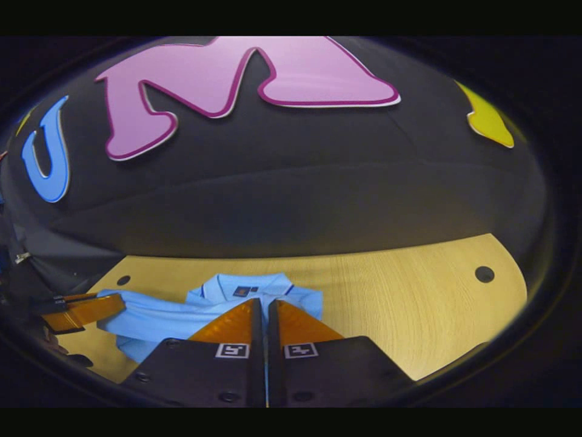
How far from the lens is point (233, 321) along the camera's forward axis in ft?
0.30

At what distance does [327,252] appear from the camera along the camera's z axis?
0.38 metres

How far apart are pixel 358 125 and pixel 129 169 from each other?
380mm

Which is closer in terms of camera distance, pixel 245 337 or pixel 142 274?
pixel 245 337

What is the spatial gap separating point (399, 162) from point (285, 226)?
234mm

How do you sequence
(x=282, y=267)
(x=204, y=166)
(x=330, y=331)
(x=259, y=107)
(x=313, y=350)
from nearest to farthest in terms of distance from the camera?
1. (x=313, y=350)
2. (x=330, y=331)
3. (x=259, y=107)
4. (x=204, y=166)
5. (x=282, y=267)

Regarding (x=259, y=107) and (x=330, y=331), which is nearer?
(x=330, y=331)

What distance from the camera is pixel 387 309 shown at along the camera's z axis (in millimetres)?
229

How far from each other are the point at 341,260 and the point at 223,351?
0.35 meters

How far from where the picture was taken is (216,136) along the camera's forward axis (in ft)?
0.67

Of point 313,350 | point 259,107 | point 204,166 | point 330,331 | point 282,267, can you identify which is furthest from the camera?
point 282,267

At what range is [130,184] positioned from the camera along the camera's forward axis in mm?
244

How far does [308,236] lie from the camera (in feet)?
1.12

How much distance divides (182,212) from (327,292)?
0.32 metres

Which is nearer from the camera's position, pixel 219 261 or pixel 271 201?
pixel 271 201

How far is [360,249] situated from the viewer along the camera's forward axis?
0.37 m

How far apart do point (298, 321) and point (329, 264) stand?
0.28 metres

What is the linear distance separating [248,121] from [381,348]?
0.39 metres

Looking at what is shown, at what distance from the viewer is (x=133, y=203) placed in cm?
27.7

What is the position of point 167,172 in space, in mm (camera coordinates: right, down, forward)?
(-194, -92, 237)

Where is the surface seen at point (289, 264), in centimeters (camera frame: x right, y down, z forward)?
(-0.2, 11.2, 38.9)

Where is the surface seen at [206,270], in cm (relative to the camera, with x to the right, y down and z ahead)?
(-20.5, 14.4, 40.1)

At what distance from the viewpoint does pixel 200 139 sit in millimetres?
205
